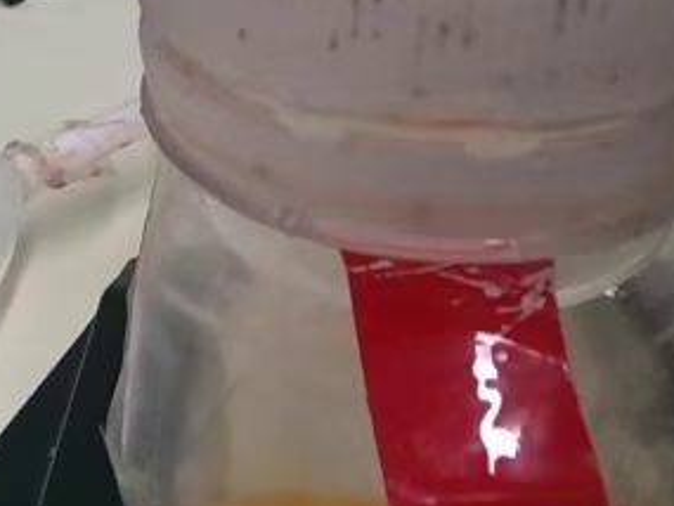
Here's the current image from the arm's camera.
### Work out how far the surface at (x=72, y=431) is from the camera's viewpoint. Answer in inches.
2.6 in

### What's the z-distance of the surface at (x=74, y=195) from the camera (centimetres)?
30.7 cm

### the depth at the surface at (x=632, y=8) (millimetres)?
49 mm

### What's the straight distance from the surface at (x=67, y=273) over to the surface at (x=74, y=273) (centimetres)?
0.2 cm

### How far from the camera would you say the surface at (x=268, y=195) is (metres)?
0.057 m

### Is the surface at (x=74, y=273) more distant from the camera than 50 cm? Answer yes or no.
no

